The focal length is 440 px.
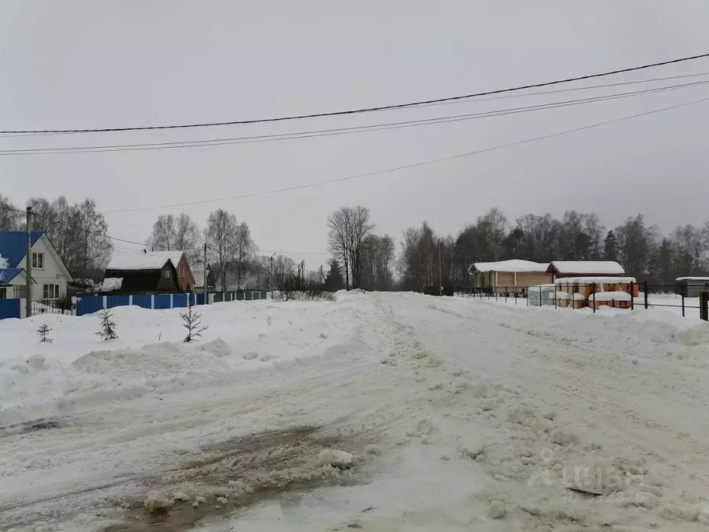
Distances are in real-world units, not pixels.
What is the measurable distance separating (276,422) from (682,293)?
49.4 feet

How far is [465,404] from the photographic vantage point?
6.44 meters

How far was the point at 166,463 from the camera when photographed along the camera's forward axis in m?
4.70

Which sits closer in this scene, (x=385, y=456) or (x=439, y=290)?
(x=385, y=456)

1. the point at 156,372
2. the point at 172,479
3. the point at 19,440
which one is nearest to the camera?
the point at 172,479

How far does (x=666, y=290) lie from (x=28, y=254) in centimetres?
3454

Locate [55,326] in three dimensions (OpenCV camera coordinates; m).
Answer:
(-12.19, 2.45, 17.44)

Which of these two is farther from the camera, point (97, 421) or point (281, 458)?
point (97, 421)

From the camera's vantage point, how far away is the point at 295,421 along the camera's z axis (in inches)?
242

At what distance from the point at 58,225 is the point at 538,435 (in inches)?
2919

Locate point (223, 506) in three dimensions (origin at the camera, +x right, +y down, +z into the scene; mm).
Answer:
(-1130, 2084, 3748)

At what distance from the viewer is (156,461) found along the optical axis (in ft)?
15.6

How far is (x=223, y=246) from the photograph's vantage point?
69320mm

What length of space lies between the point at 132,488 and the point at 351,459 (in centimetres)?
218

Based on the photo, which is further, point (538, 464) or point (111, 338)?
point (111, 338)

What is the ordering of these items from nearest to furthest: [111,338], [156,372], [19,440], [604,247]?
[19,440] < [156,372] < [111,338] < [604,247]

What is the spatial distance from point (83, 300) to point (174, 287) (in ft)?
93.3

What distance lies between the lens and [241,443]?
5271 mm

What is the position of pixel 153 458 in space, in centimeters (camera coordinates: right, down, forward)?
(-225, 216, 482)

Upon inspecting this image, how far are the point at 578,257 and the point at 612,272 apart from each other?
24063 mm

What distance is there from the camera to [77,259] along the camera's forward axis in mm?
65698

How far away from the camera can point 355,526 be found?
3.43 meters

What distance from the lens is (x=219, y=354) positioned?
9.98m
